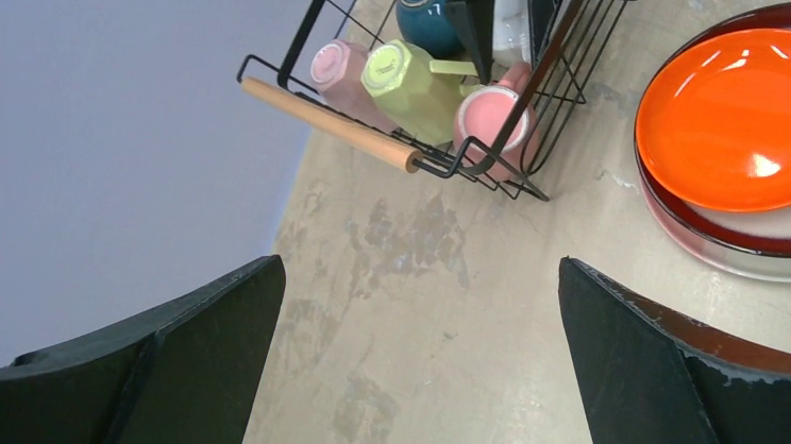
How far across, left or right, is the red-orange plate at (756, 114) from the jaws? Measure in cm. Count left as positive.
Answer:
-25.0
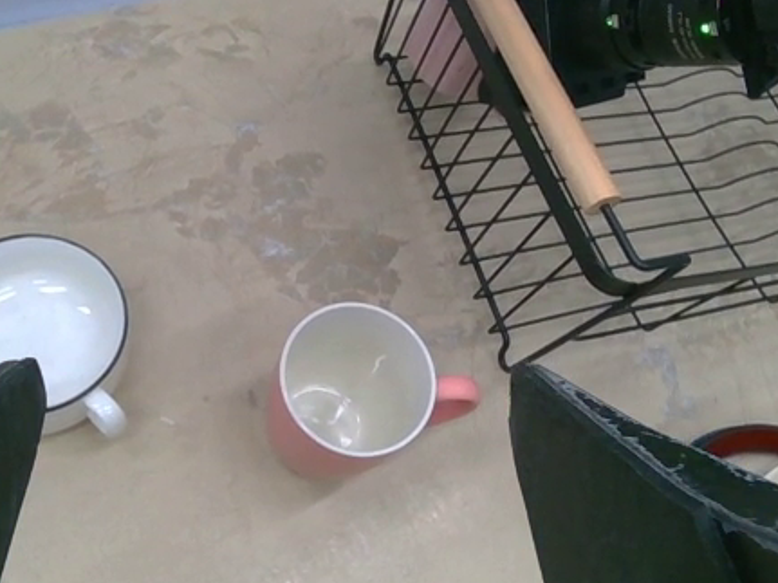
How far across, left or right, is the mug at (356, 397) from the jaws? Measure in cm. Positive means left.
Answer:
-3.4
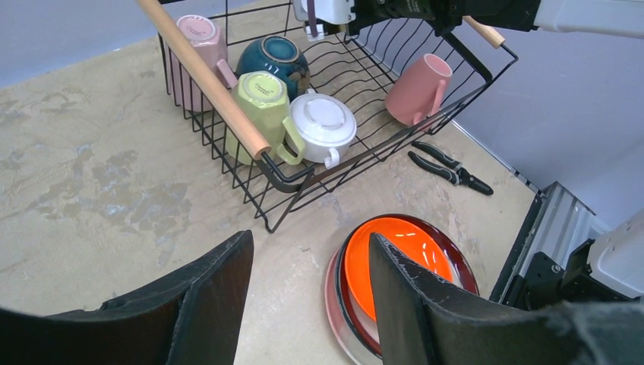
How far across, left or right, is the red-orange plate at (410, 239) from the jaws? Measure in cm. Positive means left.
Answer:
-12.5
